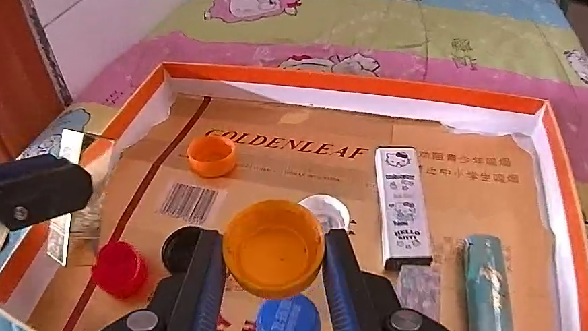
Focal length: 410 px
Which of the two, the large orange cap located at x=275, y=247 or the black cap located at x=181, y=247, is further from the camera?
black cap
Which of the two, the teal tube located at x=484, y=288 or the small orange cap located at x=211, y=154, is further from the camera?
small orange cap
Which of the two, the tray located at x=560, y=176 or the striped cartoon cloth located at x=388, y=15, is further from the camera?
striped cartoon cloth
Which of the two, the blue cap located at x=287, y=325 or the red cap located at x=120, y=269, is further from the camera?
red cap
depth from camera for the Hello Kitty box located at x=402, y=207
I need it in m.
0.216
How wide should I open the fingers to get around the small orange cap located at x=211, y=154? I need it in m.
0.032
